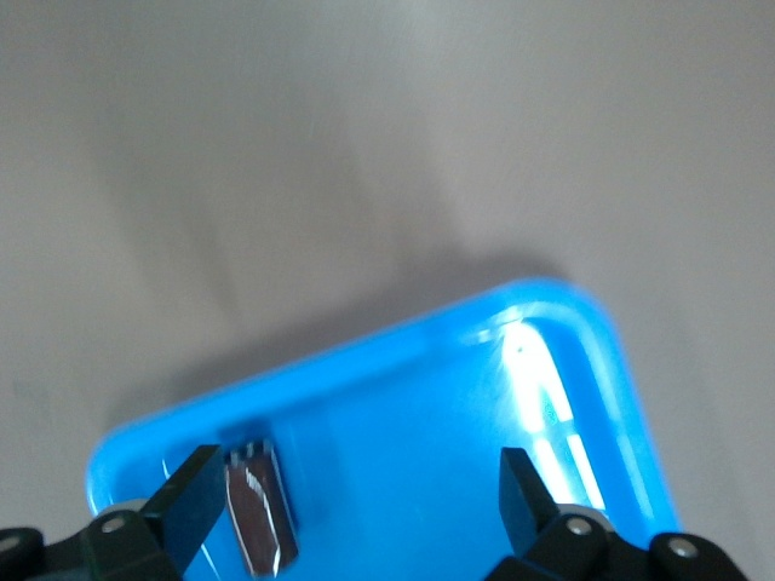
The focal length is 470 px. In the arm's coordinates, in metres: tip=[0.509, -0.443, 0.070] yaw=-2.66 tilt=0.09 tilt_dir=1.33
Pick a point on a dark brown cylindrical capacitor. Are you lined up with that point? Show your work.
Dark brown cylindrical capacitor: at (257, 502)
Spot straight below the gripper: (378, 399)
Offset right in the picture: about -0.056 m
Offset up in the picture: about -0.043 m
Picture right, in the arm's axes = (cos(yaw), sin(yaw)) = (cos(-2.66), sin(-2.66)) = (-0.886, -0.463)
Picture up, in the arm's axes = (-sin(yaw), cos(yaw)) = (0.463, -0.886)
Move = offset right * picture right + offset up * picture up = -0.056 * (-0.886, -0.463) + (-0.043) * (0.463, -0.886) = (0.030, 0.064) m
Target = tip + move = (0.509, -0.443) + (0.030, 0.064) = (0.539, -0.379) m
Length of the move = sqrt(0.030^2 + 0.064^2) = 0.071 m
Lined up (within 0.02 m)? 0.071 >= 0.02, so no
